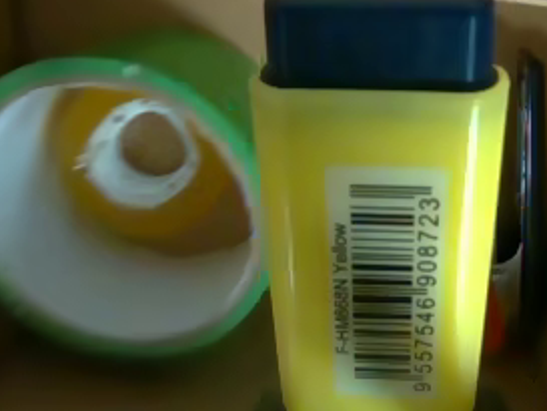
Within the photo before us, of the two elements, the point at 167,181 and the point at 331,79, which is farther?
the point at 167,181

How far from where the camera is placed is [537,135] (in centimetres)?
20.1

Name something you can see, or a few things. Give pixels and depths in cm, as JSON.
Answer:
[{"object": "dark pen", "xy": [527, 203], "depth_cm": 20.9}, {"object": "yellow highlighter", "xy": [379, 283], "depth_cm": 7.1}, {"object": "green-rimmed tape roll", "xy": [99, 203], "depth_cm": 23.2}]

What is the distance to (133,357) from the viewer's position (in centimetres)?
21.5

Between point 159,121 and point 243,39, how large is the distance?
41 mm

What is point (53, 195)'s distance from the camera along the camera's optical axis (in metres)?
0.222

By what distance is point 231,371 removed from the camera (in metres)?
0.228

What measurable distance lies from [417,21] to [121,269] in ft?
0.604

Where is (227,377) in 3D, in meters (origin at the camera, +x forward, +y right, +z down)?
(0.225, -0.014, 0.057)

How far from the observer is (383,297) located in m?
0.072

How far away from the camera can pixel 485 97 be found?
0.062 metres

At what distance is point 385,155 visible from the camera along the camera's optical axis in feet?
0.214

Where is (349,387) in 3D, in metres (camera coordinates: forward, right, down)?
(0.077, 0.009, 0.022)

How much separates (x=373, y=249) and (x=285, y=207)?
0.034 feet

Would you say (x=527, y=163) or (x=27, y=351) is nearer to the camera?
(x=527, y=163)

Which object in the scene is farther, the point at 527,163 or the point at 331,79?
the point at 527,163

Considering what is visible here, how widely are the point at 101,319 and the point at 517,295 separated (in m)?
0.140

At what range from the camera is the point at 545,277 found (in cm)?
21.9
